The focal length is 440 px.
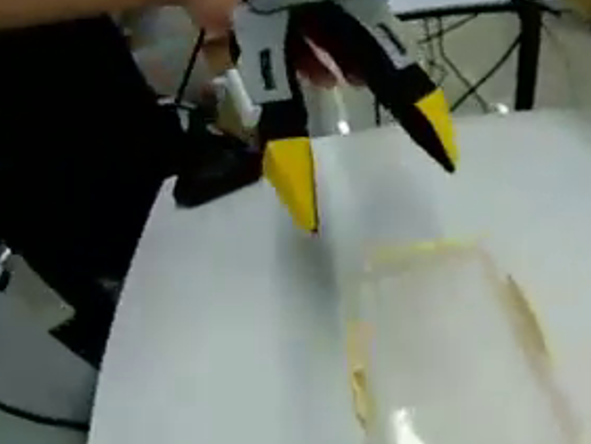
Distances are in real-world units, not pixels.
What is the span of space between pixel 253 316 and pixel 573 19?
17.468ft

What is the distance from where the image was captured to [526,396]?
0.198 m

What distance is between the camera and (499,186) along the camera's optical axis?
0.363 metres

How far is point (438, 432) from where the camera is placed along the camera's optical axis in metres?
0.198

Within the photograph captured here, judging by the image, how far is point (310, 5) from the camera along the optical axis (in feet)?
0.796

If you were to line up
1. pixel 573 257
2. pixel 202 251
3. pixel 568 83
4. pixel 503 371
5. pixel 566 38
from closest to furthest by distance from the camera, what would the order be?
pixel 503 371 → pixel 573 257 → pixel 202 251 → pixel 568 83 → pixel 566 38

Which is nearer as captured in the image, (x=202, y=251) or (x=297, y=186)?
(x=297, y=186)

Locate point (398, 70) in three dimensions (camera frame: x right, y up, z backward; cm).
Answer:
(5.2, 8.8, -24.2)

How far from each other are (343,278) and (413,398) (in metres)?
0.111

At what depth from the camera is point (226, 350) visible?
0.938 ft

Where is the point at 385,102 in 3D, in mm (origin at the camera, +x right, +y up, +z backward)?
(48, 70, -251)

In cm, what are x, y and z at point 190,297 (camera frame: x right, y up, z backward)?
(-8.4, -5.4, -33.9)

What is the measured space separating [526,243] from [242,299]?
213mm

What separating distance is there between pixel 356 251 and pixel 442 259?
65mm

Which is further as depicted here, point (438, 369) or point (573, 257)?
point (573, 257)

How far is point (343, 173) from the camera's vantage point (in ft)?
1.422

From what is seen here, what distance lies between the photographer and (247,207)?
1.394ft

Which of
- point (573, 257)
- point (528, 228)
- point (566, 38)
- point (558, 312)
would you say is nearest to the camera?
point (558, 312)

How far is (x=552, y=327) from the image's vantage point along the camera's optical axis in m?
0.229

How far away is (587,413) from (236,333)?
0.225 meters

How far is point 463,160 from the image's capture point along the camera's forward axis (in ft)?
1.342

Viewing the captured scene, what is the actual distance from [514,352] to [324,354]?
4.46 inches

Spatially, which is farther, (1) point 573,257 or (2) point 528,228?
(2) point 528,228
